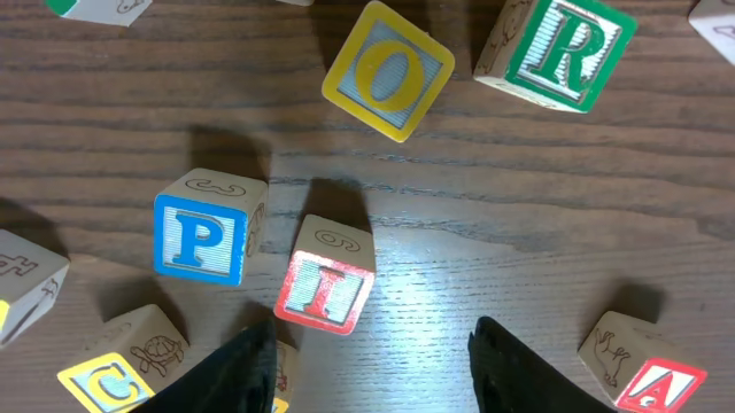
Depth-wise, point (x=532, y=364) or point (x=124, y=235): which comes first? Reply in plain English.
Closer: point (x=532, y=364)
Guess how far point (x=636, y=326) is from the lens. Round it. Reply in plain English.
Around 17 centimeters.
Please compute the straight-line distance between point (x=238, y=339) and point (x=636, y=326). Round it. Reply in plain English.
Roughly 18 centimeters in a straight line.
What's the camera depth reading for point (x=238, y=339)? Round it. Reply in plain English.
Estimated at 8 centimeters.
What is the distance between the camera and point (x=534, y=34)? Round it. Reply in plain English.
Maybe 10 centimeters.
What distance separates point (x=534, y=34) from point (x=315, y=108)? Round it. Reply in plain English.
They're about 8 centimeters apart.
